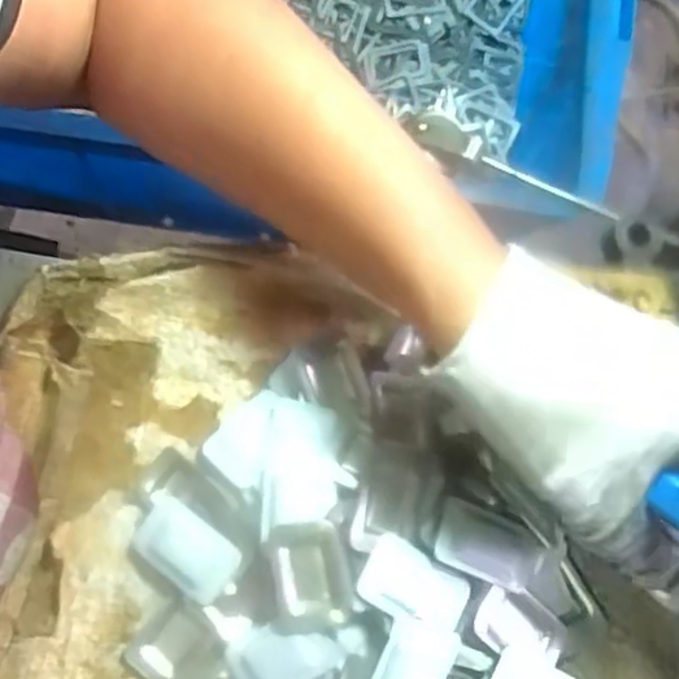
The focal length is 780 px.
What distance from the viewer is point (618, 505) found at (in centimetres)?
25.7

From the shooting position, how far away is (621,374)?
0.25m

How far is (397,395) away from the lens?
0.33m

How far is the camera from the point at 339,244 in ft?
0.89

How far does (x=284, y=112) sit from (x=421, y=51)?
398mm

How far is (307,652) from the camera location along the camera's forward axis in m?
0.30

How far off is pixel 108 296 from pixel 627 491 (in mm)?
216

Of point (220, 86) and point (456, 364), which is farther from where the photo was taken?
point (220, 86)

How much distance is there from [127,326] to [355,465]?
0.12 metres

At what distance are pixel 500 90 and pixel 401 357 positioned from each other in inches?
14.80

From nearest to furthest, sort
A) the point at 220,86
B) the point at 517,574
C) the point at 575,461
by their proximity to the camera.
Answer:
the point at 575,461
the point at 220,86
the point at 517,574

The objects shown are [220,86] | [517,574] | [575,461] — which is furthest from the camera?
[517,574]

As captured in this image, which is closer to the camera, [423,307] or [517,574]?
[423,307]

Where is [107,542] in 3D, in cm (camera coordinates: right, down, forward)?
(-9.6, 8.3, 32.1)

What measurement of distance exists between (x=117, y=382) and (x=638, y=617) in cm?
23.2

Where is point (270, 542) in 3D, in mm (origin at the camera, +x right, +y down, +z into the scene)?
(-27, 77, 303)

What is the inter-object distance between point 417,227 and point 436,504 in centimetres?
11.9

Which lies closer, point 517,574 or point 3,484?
point 3,484

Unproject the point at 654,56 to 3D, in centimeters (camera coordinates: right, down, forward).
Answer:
(51.9, -47.1, 130.9)

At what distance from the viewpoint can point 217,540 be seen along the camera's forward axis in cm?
31.2

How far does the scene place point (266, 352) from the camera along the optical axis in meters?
0.34

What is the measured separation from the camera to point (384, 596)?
0.30 metres

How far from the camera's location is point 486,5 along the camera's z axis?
24.60 inches
